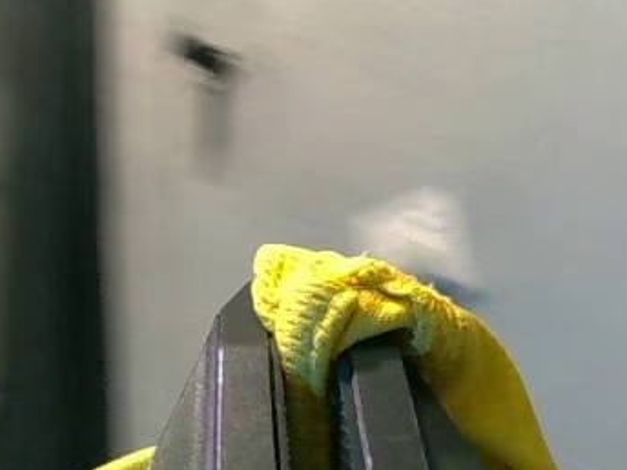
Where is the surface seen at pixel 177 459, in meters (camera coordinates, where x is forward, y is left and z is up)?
(0.074, 0.014, -0.023)

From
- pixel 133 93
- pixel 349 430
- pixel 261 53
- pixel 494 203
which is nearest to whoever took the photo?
pixel 349 430

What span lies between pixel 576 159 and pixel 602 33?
0.090 m

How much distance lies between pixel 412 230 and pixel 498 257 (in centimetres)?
7.3

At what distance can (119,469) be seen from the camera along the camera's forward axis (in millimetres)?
109

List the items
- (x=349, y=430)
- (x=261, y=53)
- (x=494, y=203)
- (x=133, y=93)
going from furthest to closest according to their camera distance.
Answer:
(x=133, y=93), (x=261, y=53), (x=494, y=203), (x=349, y=430)

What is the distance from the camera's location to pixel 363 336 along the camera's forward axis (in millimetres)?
85

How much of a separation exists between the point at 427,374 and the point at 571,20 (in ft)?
1.725

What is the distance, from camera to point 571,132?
542 mm

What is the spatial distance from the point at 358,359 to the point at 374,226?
21.35 inches

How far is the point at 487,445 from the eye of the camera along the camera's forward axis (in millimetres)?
96

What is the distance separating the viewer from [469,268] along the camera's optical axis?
1.864 feet

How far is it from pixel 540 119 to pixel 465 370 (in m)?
0.499

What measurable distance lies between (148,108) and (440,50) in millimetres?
375

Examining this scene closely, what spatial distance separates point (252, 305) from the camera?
0.091 m

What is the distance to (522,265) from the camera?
54.7 centimetres

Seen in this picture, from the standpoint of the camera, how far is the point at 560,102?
1.802ft

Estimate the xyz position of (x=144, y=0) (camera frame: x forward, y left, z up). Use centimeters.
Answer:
(89.4, 21.1, 29.3)

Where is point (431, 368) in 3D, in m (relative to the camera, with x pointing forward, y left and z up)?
(0.087, -0.013, -0.015)

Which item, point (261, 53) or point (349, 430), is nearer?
point (349, 430)

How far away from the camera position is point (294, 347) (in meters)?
0.085

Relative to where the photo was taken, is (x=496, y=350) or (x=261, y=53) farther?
(x=261, y=53)
